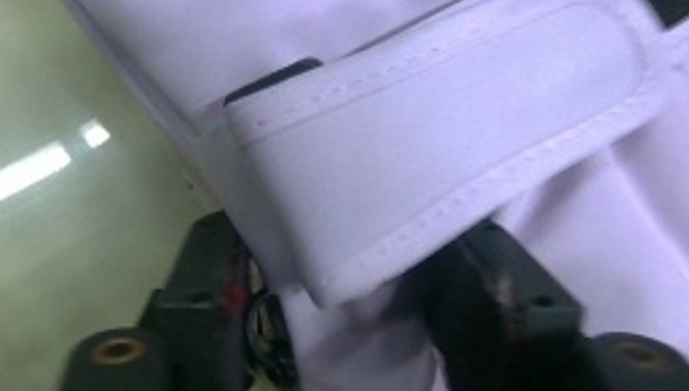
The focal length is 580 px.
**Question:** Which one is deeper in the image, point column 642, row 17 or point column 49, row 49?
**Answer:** point column 49, row 49

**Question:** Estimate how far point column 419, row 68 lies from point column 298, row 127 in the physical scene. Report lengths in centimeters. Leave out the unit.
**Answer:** 2.0

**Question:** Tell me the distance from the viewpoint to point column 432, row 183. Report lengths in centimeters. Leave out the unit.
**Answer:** 8.7

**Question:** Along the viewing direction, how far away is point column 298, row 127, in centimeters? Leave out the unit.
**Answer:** 8.2

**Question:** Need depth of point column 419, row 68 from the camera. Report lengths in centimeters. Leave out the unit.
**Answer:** 8.7

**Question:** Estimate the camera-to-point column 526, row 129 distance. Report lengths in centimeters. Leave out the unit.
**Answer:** 9.3

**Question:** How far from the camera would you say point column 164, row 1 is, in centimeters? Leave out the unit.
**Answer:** 8.7

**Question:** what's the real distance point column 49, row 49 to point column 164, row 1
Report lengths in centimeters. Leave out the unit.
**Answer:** 7.1

